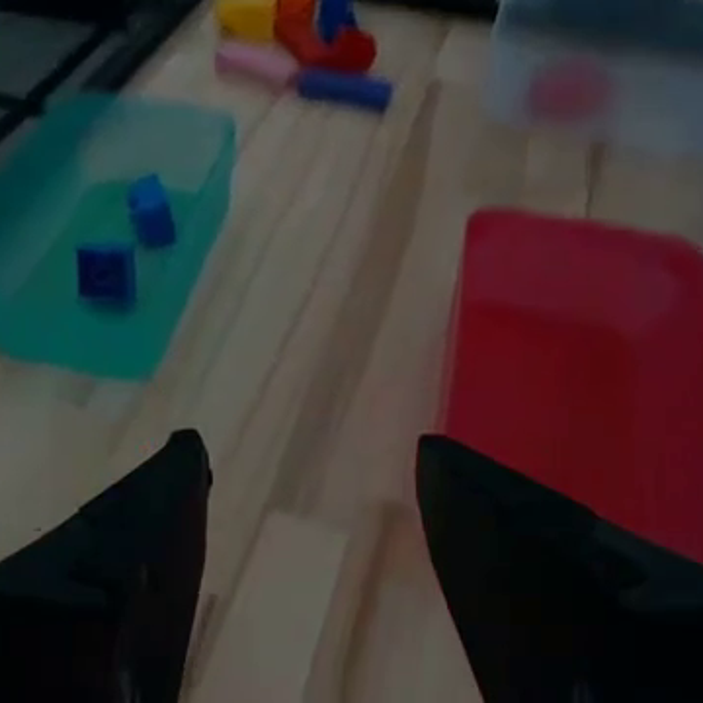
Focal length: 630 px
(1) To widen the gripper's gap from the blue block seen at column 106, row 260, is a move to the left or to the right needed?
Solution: right
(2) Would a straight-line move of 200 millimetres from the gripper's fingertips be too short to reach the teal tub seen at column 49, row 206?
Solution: Yep.
